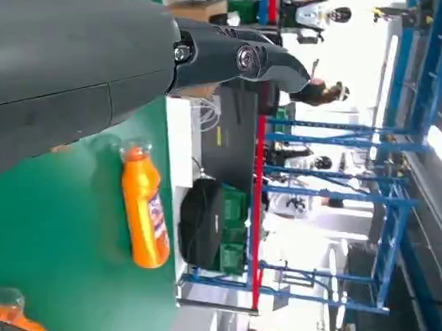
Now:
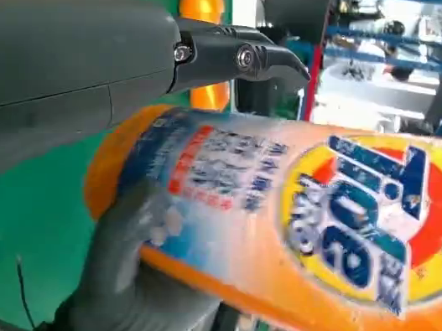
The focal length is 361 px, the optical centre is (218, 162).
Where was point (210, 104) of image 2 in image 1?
[152, 259]
